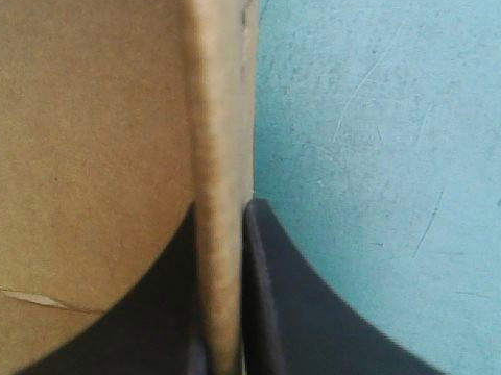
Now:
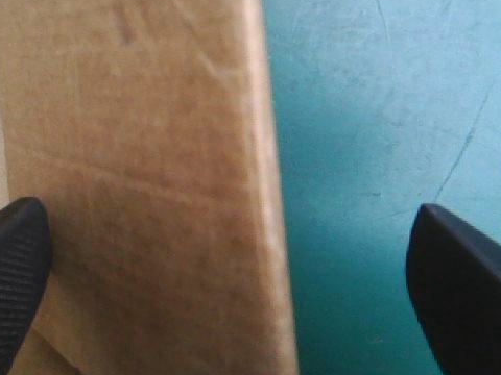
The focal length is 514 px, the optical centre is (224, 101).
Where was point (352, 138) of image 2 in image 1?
[365, 206]
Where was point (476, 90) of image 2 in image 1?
[436, 184]
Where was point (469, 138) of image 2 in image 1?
[434, 212]
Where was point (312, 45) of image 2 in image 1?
[343, 152]
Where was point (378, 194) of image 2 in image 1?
[381, 243]
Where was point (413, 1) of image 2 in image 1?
[398, 133]
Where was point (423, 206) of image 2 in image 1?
on the gripper
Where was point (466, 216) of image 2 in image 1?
[435, 262]
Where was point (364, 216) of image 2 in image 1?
[373, 256]
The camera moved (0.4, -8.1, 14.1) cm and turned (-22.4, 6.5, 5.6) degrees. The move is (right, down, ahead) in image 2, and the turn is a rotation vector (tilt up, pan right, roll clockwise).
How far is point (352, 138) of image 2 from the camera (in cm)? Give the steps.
In image 1: (365, 206)
Lens distortion: small
Corrected for the turn = (365, 206) rotated by (22.4, -6.5, -5.6) degrees = (303, -9)
Disparity in y = -9 − 138 = -147 px
Pixels from centre = -9 − 101 = -110 px
Depth = (focal length × move down − pixels from centre × move ahead) / disparity = (514 × (-8.1) − (-110) × 14.1) / (-147) = (-4163.4 − (-1551)) / (-147) = -2612.4 / (-147) = 17.8 cm
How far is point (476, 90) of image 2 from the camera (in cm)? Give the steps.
In image 1: (436, 184)
Lens distortion: small
Corrected for the turn = (436, 184) rotated by (22.4, -6.5, -5.6) degrees = (371, -37)
Disparity in y = -37 − 90 = -127 px
Pixels from centre = -37 − 101 = -138 px
Depth = (focal length × move down − pixels from centre × move ahead) / disparity = (514 × (-8.1) − (-138) × 14.1) / (-127) = (-4163.4 − (-1945.8)) / (-127) = -2217.6 / (-127) = 17.5 cm
